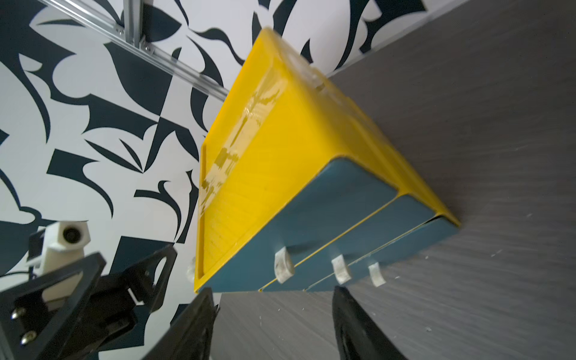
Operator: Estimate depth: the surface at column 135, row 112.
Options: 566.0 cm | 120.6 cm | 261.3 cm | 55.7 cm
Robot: 55.7 cm
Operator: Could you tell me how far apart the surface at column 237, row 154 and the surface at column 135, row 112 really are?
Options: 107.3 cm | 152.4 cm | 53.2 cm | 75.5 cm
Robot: 53.2 cm
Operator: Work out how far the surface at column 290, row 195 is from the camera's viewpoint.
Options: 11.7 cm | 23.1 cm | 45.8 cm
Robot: 11.7 cm
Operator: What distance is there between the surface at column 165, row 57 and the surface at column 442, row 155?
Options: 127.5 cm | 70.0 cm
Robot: 70.0 cm
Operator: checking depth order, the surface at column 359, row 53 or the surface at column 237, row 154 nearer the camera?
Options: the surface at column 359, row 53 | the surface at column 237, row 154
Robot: the surface at column 237, row 154
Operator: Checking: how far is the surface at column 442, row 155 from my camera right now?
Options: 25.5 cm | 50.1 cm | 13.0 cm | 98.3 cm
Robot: 25.5 cm
